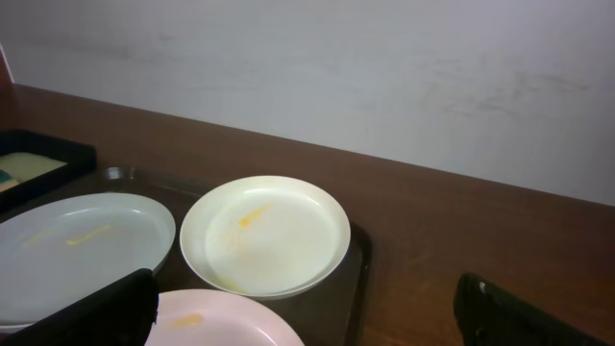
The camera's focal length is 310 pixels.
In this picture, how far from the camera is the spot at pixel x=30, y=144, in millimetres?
Somewhere near 503 mm.
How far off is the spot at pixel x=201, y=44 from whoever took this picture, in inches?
Its depth is about 25.4 in.
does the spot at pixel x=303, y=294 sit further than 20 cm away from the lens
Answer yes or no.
Yes.
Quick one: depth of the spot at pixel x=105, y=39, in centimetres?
71.0 cm from the camera.
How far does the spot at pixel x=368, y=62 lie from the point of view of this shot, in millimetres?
The spot at pixel x=368, y=62 sits about 561 mm away.
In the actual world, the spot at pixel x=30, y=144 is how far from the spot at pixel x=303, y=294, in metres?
Straight line: 0.514 m.
